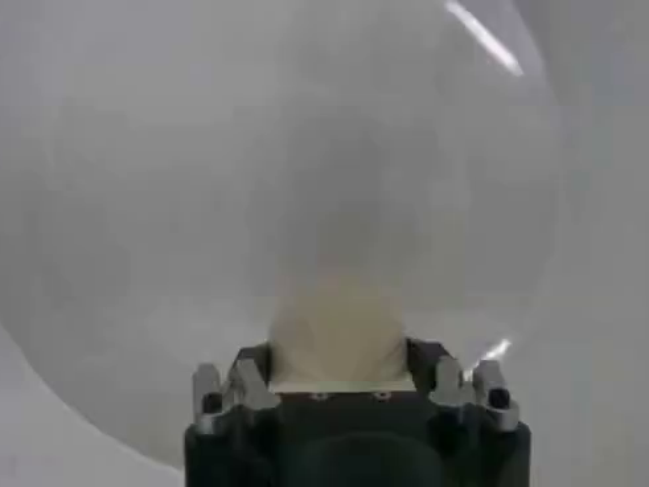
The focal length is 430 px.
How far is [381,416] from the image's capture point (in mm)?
121

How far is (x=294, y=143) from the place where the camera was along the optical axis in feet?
0.79

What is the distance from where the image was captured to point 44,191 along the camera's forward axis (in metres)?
0.21

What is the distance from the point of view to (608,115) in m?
0.28

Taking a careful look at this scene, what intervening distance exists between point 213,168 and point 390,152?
0.10 m

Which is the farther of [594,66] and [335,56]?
[594,66]

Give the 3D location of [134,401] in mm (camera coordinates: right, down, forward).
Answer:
(-102, 84, 227)

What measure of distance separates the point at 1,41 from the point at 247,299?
16.8 centimetres

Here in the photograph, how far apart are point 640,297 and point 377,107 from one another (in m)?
0.23

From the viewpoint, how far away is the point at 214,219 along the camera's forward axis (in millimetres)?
236

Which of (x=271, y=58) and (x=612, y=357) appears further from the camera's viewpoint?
(x=612, y=357)

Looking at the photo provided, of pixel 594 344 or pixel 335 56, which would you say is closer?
pixel 335 56

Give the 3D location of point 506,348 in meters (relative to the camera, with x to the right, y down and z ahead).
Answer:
(0.117, 0.067, 0.275)

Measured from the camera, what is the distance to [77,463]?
236mm

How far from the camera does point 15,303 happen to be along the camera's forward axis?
0.21 meters

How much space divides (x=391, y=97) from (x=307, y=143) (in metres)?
0.06

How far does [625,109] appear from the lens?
28.5 cm
